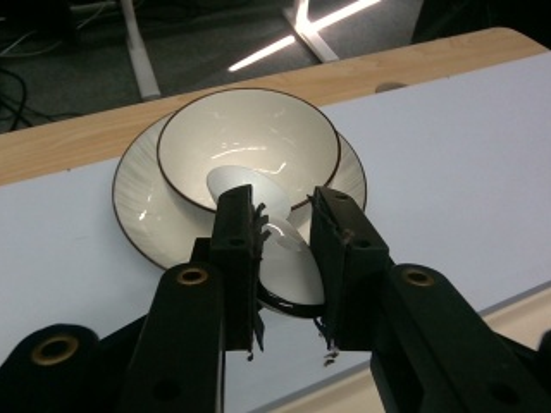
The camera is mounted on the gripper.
The point at x=66, y=62: how much farther than the point at x=214, y=322? Answer: Around 56.7 inches.
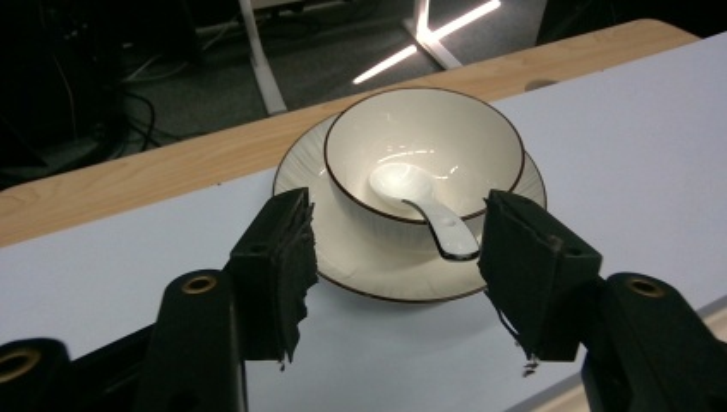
The point at x=187, y=258: how much farther than the point at x=249, y=237? Answer: Around 7.0 inches.
